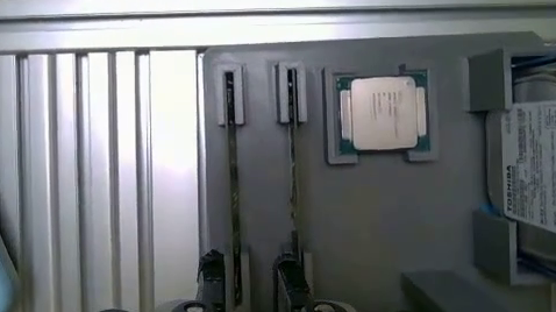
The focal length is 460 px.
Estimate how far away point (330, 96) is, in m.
0.267
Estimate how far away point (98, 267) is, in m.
0.295
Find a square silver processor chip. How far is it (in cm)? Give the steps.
Position in the image: (383, 110)
Opposite edges: (341, 115), (425, 111)
Size in the image = sqrt((425 - 341)^2 + (115 - 111)^2) = 84 px
Real size: about 4.8 cm
Distance = focal length * real size / size in the image = 460 * 4.8 / 84 = 26.3 cm
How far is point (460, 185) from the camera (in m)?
0.275
